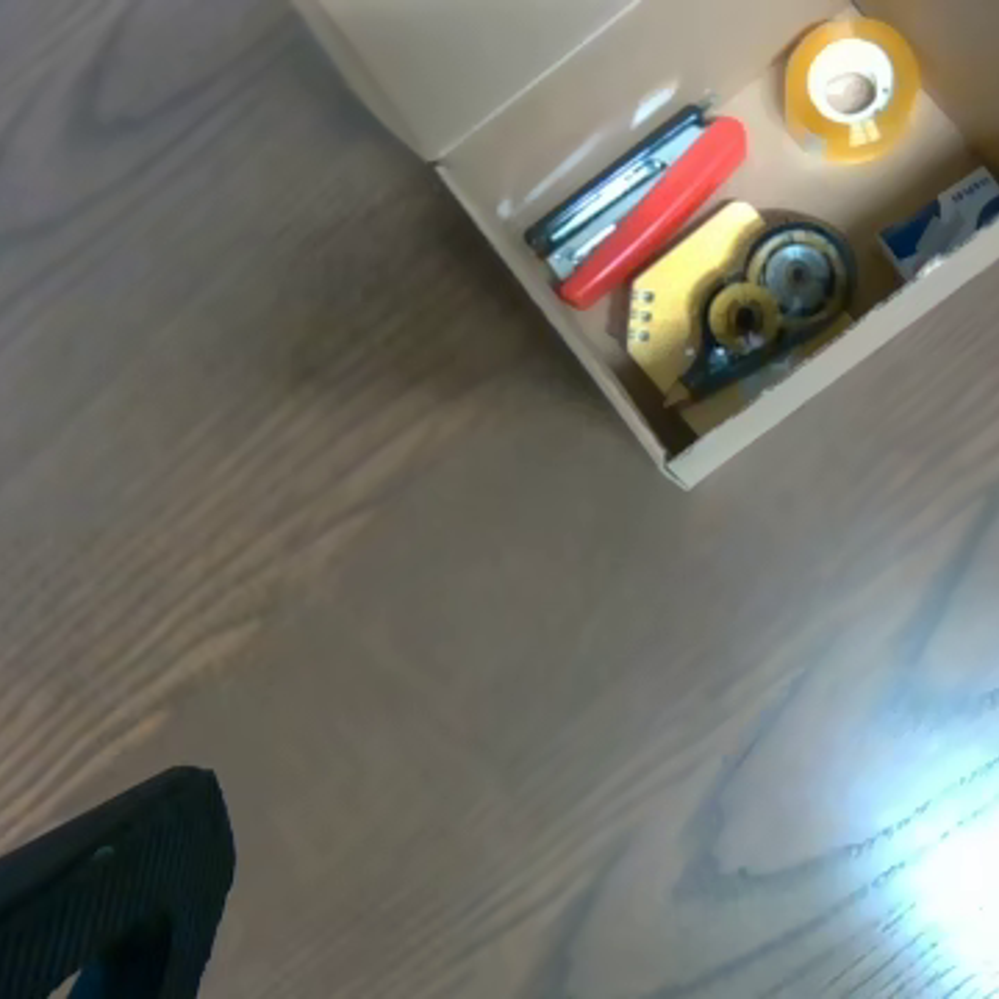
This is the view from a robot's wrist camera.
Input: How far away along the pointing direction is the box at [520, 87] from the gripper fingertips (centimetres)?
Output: 26.8 centimetres
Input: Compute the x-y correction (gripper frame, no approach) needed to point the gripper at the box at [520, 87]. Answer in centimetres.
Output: left by 3.9 centimetres, then up by 6.4 centimetres
